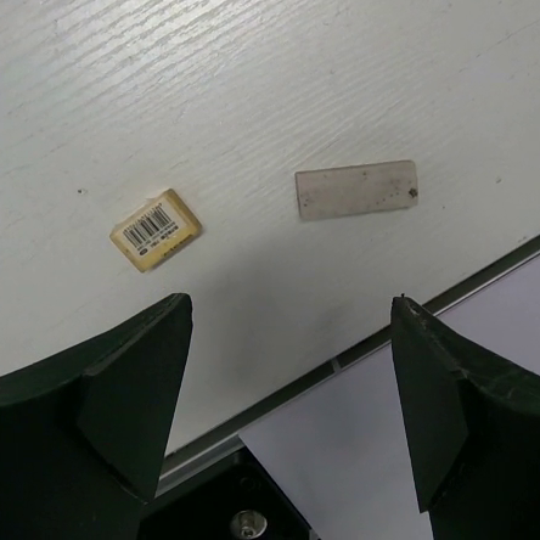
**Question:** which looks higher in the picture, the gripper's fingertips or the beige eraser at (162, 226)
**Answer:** The beige eraser at (162, 226).

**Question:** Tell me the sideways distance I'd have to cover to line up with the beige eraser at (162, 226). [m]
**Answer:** Left: 0.056 m.

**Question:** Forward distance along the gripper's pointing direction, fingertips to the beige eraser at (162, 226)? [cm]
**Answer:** Approx. 5.6 cm.

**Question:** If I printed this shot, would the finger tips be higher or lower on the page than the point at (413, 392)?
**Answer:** Higher.

